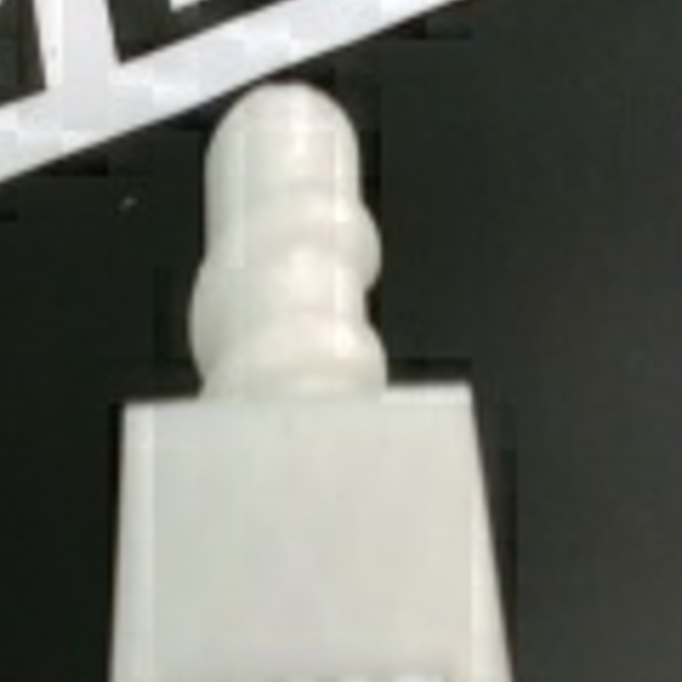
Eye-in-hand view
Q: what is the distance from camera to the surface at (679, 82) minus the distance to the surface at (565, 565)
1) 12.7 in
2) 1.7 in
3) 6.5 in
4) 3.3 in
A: 2
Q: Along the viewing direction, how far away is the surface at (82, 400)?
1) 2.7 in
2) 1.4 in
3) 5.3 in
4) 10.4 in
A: 3
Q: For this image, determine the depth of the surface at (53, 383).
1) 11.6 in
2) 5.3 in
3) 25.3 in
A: 2
